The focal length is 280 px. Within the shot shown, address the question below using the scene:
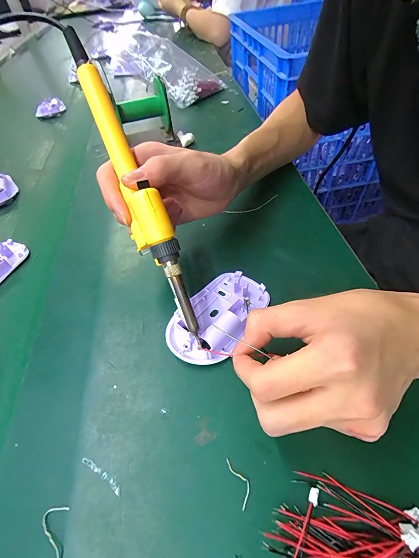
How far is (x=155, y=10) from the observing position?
113.2 cm

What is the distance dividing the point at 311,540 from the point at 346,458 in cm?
4.7

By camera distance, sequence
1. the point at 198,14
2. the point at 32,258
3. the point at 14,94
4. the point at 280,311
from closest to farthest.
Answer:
the point at 280,311
the point at 32,258
the point at 198,14
the point at 14,94

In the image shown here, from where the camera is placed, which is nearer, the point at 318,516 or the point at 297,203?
the point at 318,516

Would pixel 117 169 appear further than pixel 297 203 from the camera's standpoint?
No

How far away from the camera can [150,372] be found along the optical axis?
0.218 metres

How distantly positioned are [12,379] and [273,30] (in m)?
0.962

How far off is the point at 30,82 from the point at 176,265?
1.281 m

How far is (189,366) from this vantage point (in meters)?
0.217

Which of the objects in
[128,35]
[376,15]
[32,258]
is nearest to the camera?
[376,15]

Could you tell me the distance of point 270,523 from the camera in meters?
0.155

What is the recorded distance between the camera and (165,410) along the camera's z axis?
200 millimetres

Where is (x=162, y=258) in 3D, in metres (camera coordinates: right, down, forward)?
(-0.032, -0.014, 0.191)

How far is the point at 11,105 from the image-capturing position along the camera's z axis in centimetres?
88.7

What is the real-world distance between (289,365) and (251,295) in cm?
11.2

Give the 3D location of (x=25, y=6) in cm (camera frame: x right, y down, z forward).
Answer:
(-74.2, -109.7, 114.4)

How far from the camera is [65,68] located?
131.3 cm

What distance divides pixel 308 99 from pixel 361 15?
3.86 inches

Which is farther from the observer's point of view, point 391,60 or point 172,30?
point 172,30

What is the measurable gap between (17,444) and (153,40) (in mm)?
720

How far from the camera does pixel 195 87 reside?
21.24 inches

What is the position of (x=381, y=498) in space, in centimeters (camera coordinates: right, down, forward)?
(9.8, 12.5, 16.2)

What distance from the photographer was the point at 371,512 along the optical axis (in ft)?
0.513
